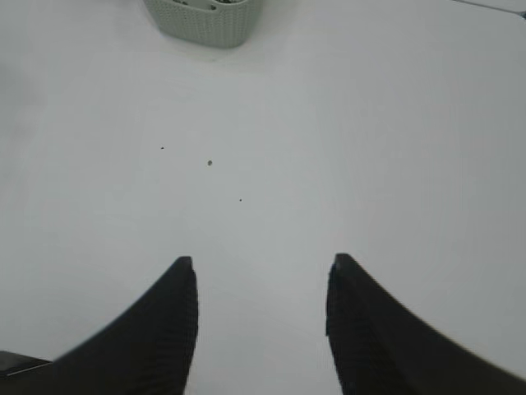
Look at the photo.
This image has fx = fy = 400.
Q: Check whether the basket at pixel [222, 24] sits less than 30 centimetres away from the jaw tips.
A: No
